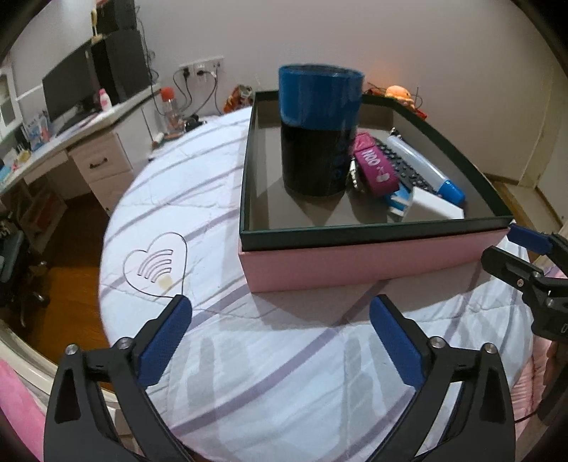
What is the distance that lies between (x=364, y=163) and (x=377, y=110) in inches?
7.75

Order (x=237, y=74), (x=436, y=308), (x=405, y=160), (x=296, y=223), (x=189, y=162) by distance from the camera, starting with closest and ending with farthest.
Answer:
(x=436, y=308) < (x=296, y=223) < (x=405, y=160) < (x=189, y=162) < (x=237, y=74)

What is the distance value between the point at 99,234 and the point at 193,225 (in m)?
1.470

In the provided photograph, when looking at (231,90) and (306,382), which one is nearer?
(306,382)

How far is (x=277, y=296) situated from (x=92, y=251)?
4.906 ft

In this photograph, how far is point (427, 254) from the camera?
0.392ft

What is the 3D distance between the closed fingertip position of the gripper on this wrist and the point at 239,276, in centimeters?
3.2

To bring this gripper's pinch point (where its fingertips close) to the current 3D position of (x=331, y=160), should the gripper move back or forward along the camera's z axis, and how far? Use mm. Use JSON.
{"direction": "forward", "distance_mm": 26}

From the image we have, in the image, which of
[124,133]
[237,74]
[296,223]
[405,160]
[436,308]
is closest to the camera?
[436,308]

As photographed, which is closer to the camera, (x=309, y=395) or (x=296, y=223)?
(x=309, y=395)

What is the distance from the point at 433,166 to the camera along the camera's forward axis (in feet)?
0.639

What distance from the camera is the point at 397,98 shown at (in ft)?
2.776

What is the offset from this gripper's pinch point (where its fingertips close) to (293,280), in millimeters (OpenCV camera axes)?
(10, -6, 0)

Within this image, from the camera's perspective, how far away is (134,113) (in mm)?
684

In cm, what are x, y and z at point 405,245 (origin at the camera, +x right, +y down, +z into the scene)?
(7.3, 0.7, 11.0)

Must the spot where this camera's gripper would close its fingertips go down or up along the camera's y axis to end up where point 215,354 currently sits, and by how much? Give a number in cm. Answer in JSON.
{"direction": "down", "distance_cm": 3.7}

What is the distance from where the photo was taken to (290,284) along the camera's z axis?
13.4cm

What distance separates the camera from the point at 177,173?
0.237 meters

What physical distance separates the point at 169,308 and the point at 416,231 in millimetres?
134

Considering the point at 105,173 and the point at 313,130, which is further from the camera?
the point at 105,173

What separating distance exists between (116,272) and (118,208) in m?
0.102

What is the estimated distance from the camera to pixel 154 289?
5.57 inches

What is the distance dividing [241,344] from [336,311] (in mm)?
62

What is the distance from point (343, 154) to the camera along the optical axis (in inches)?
6.17

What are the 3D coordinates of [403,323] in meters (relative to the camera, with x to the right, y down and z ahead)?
(0.053, 0.038, 0.076)

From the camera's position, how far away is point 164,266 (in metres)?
0.155

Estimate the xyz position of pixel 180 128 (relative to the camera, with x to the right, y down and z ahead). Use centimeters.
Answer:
(-48.9, -52.6, 93.6)
